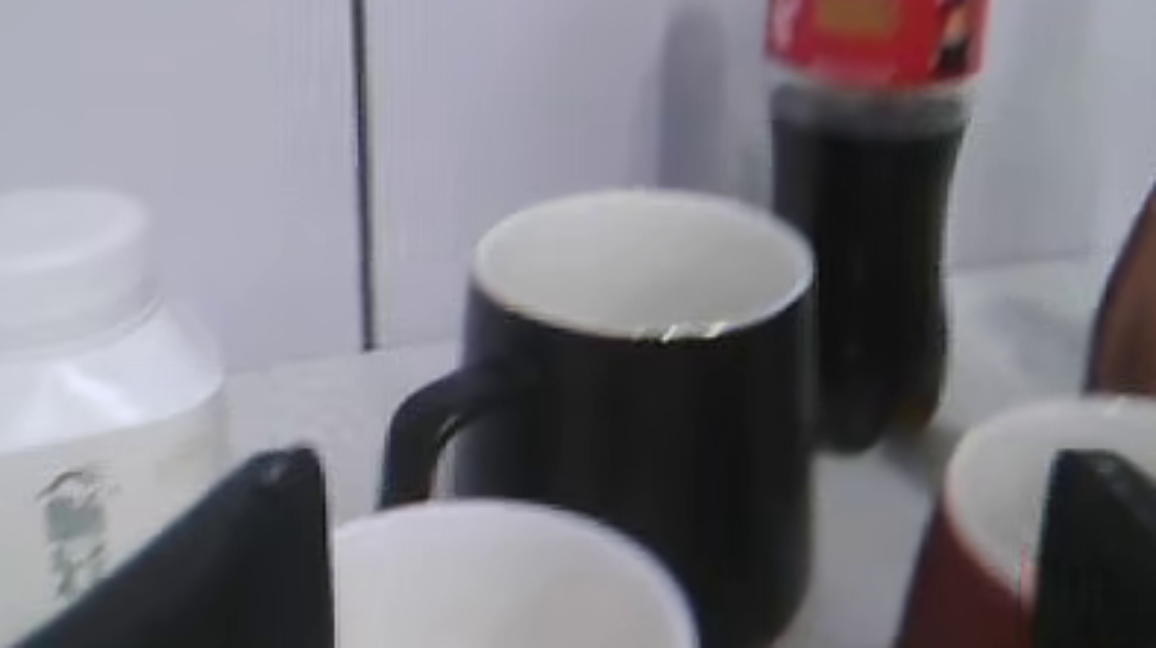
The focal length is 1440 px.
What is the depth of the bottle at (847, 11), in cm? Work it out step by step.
Actual size ≈ 5.9 cm
Endpoints: (770, 2), (983, 28)
Size in the image = √((983 - 770)² + (28 - 2)²) = 215 px
Depth = focal length × actual size / size in the image = 1440 × 5.9 / 215 = 39.5 cm
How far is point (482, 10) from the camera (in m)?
0.464
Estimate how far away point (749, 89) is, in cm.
50.6
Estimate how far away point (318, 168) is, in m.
0.461
